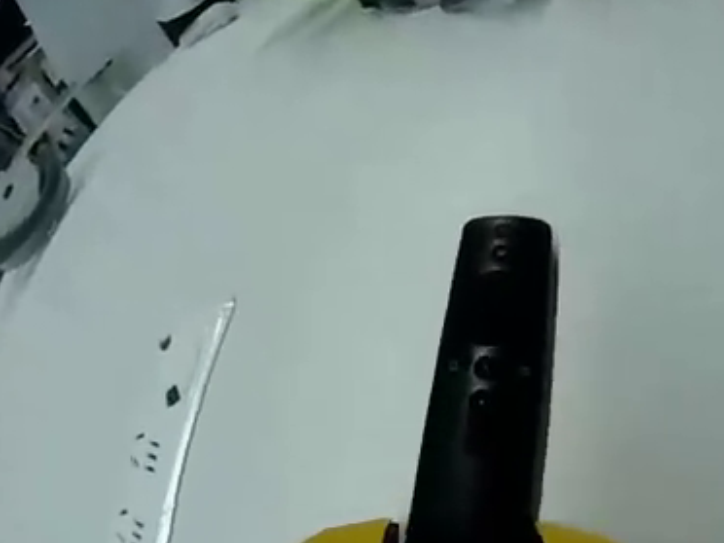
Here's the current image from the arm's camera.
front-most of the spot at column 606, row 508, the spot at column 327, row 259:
spot at column 606, row 508
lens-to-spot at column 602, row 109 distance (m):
0.210
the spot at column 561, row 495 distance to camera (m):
0.112
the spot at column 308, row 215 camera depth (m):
0.234
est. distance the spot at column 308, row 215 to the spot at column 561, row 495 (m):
0.189
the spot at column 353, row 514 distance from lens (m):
0.135
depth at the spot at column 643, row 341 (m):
0.129
